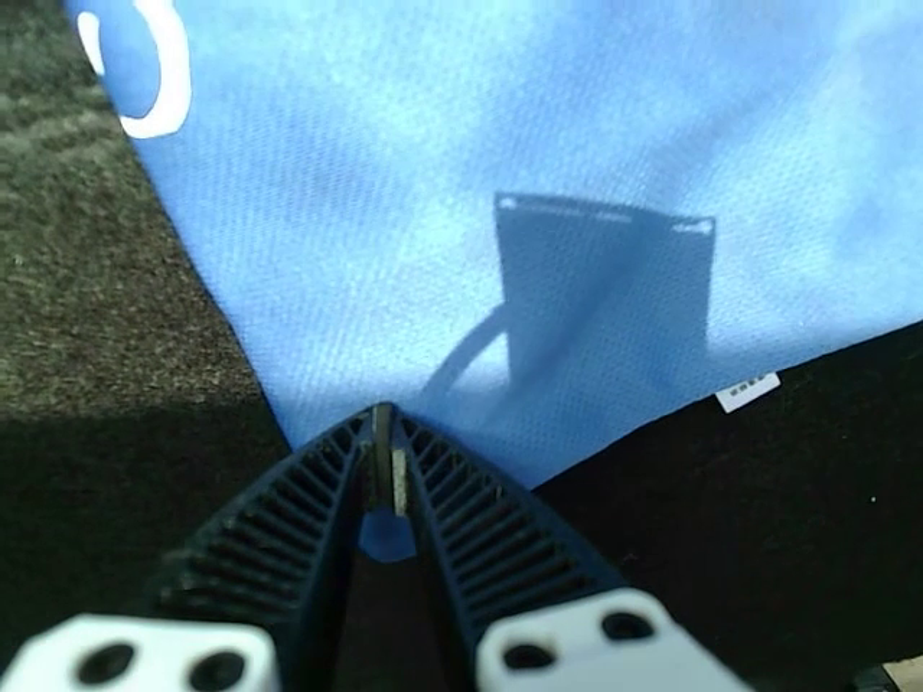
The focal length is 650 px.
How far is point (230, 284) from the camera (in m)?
0.129
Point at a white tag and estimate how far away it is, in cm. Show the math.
Location: (744, 392)
Edge pixels: (721, 403), (777, 376)
Apparent size = √((777 - 721)² + (403 - 376)²) = 62 px
Physical size ≈ 1.4 cm
Depth = focal length · physical size / apparent size = 650 · 1.4 / 62 = 14.7 cm
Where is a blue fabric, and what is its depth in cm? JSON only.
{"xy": [405, 188], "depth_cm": 12.5}
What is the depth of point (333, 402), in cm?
13.6
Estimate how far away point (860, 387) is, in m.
0.157
